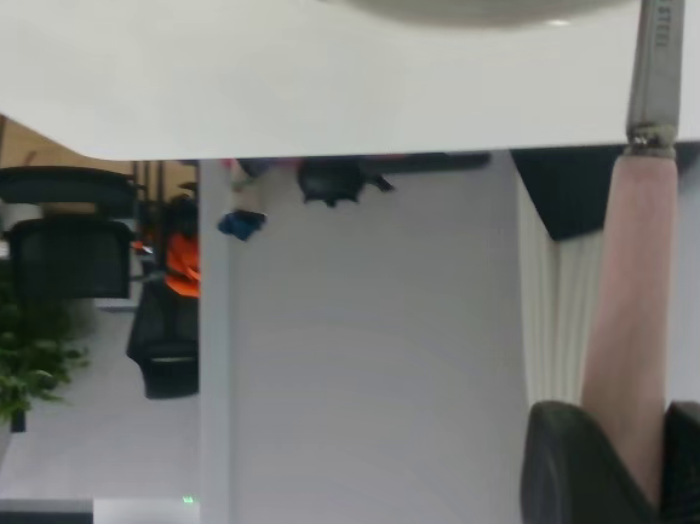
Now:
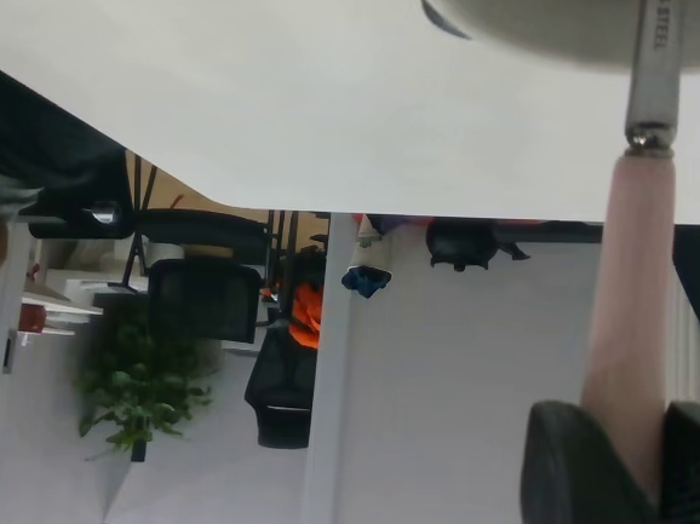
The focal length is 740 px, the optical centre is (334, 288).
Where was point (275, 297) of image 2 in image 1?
[149, 249]
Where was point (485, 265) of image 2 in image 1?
[355, 200]
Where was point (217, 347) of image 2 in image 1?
[89, 307]
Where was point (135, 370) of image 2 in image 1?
[3, 340]
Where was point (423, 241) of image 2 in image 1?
[294, 181]
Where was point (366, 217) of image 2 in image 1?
[236, 161]
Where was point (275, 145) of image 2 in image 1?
[148, 97]
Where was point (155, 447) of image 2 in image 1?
[35, 415]
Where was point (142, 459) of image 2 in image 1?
[22, 429]
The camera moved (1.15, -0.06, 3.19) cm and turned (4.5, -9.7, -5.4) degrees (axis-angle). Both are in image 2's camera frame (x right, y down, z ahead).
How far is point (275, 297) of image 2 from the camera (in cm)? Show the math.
In image 1: (149, 249)
Lens distortion: small
Without the rotation = (149, 249) rotated by (-4.5, 9.7, 5.4) degrees = (280, 297)
Disparity in x = 280 − 275 = 5 px, too small to triangulate
Estimated depth ≈ 290.6 cm
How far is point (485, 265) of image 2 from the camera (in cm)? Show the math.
In image 1: (355, 200)
Lens distortion: small
Without the rotation = (355, 200) rotated by (-4.5, 9.7, 5.4) degrees = (487, 266)
Disparity in x = 487 − 485 = 2 px, too small to triangulate
Estimated depth ≈ 137.8 cm
